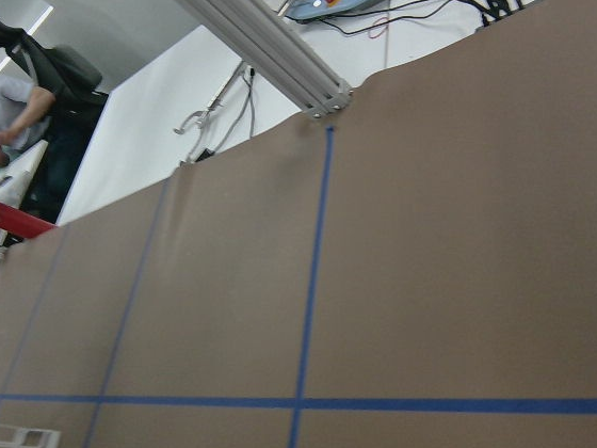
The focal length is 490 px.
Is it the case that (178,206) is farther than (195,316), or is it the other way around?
(178,206)

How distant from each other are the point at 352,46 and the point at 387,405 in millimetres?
672

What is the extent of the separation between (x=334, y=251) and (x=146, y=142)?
87.2 centimetres

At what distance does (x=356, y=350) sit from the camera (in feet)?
1.605

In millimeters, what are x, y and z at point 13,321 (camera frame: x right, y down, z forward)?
(-665, 228, 1147)

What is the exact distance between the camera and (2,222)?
126.6 centimetres

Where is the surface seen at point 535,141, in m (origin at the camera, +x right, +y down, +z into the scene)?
(0.219, -0.077, 0.454)

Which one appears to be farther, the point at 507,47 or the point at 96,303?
the point at 96,303

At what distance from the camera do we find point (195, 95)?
121.0 centimetres

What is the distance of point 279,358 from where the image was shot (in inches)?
21.66

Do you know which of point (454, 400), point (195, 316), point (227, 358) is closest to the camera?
point (454, 400)

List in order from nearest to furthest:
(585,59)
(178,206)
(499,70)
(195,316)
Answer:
(585,59) < (499,70) < (195,316) < (178,206)

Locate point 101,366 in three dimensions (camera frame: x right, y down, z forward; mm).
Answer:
(-317, 230, 798)

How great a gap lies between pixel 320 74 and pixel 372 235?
0.232 meters

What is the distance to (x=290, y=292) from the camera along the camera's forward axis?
1.914ft

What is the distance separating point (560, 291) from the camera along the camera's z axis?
0.387 metres

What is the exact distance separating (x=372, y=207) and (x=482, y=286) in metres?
0.162

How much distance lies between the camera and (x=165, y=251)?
81.9cm

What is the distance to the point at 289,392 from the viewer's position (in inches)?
20.59

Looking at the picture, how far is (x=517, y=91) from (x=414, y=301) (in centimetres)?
23.4

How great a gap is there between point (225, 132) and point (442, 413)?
0.755 m

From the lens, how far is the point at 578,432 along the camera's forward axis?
1.123 ft

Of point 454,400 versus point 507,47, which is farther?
point 507,47
